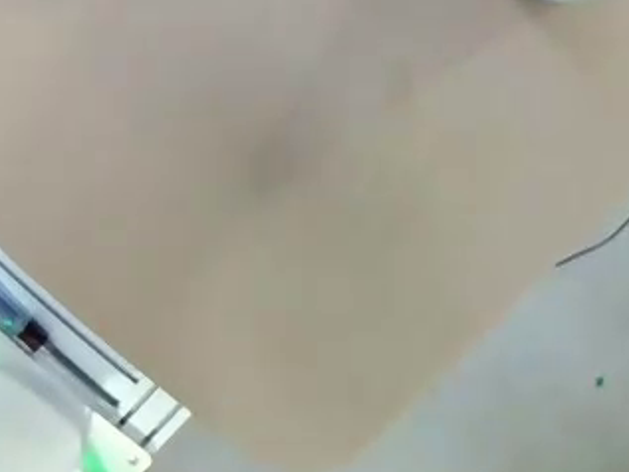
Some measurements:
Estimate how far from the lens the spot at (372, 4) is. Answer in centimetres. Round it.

46cm

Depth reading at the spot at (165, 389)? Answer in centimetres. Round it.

51cm

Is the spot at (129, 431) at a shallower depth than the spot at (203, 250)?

no

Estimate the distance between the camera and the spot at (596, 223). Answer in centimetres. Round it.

51cm

